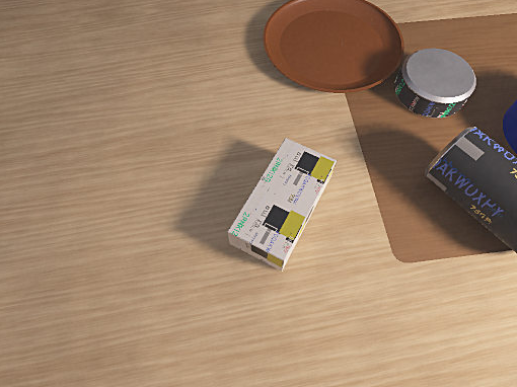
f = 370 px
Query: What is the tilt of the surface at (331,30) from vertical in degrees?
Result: About 90 deg
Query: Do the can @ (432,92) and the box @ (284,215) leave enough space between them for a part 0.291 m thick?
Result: No
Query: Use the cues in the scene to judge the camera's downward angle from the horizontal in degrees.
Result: About 63 deg
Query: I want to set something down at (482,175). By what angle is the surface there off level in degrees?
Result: About 39 deg
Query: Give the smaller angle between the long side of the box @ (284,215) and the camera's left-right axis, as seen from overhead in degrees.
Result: About 62 deg
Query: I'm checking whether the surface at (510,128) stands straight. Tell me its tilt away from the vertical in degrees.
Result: About 0 deg
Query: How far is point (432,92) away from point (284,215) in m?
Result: About 0.227 m
